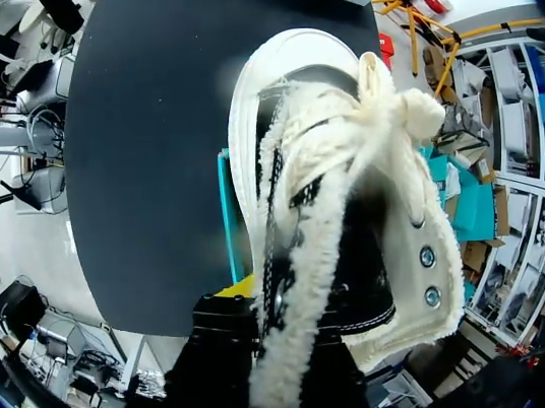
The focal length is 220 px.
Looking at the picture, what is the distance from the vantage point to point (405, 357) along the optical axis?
6.671 ft

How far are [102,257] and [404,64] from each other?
202.6cm

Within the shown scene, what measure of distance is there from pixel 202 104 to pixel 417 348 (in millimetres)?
3643

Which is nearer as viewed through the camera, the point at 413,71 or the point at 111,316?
the point at 111,316

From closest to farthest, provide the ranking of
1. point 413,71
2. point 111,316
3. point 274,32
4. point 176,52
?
point 176,52, point 274,32, point 111,316, point 413,71

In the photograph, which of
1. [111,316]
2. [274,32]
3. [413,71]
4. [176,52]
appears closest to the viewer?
[176,52]

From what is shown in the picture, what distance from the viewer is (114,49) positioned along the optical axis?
0.795ft

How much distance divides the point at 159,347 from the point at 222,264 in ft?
4.504

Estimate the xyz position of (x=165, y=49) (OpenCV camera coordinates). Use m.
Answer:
(-0.191, -0.278, 0.273)

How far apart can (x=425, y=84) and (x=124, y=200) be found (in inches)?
81.75

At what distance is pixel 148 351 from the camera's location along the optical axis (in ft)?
3.436

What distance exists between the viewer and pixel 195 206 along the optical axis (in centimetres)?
35.4

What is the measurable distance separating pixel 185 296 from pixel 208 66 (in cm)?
44.5

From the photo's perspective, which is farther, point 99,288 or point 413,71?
point 413,71

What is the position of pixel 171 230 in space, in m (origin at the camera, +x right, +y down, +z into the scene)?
(-0.181, 0.049, 0.352)

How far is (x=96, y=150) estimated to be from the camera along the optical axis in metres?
0.285

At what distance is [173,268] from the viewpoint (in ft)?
1.207

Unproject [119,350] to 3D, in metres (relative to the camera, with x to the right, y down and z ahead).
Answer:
(-1.194, 1.176, 1.055)

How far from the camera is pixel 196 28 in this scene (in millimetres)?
277

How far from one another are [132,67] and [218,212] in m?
0.321

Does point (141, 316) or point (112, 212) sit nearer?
point (112, 212)

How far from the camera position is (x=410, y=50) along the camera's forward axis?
1158 millimetres

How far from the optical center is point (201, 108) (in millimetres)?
319
